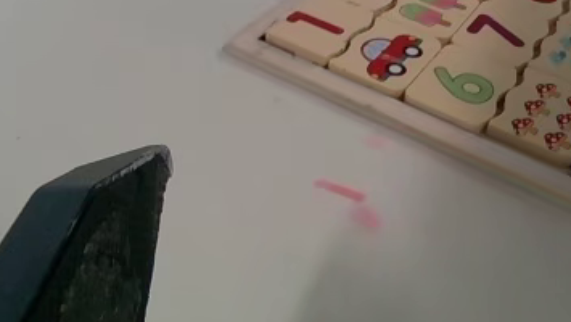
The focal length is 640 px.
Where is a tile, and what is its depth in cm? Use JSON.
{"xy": [462, 86], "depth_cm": 21.2}
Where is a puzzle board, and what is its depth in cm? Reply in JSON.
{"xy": [494, 26], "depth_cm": 24.0}
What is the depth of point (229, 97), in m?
0.209
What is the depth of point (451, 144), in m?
0.194
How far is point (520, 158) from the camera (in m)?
0.191
